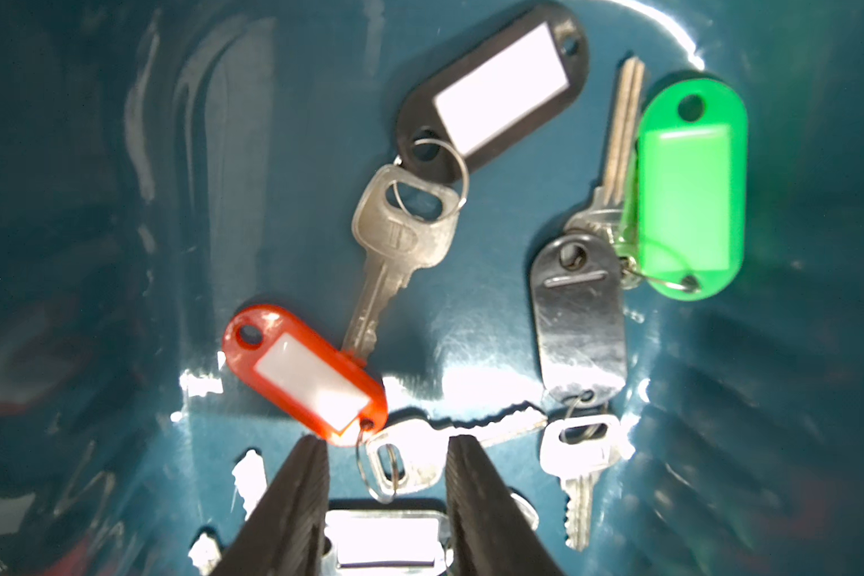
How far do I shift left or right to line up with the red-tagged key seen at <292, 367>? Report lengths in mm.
24 to the left
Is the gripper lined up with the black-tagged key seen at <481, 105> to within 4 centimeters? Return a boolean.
false
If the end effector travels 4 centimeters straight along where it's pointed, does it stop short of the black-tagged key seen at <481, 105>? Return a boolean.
false
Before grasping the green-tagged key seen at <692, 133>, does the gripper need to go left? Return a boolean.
false
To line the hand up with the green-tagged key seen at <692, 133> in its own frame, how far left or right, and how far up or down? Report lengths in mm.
71 to the right, then 69 up
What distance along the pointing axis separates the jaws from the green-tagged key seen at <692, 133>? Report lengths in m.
0.027
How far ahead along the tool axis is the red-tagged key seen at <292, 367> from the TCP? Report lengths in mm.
12
